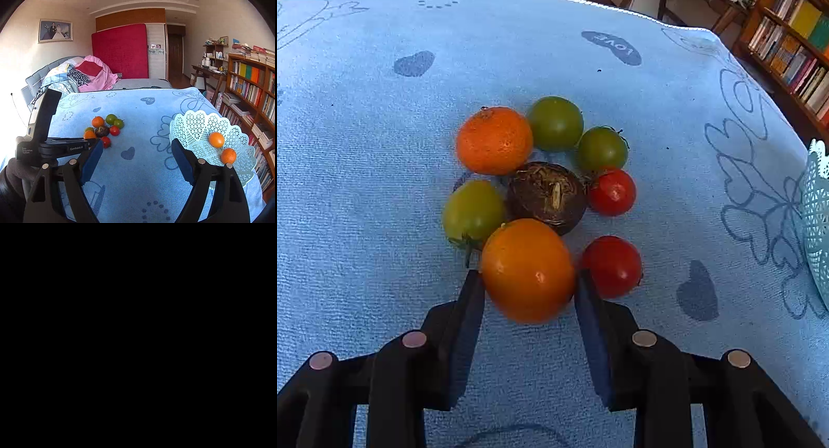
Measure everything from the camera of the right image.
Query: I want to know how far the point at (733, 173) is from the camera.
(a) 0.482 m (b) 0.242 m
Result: b
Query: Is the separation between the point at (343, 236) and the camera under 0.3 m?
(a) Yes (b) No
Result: a
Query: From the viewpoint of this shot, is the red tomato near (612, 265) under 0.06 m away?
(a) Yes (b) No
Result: b
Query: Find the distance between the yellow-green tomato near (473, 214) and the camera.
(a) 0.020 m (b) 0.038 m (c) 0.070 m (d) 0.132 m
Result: d
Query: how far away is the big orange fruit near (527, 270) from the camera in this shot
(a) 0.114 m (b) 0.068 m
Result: a
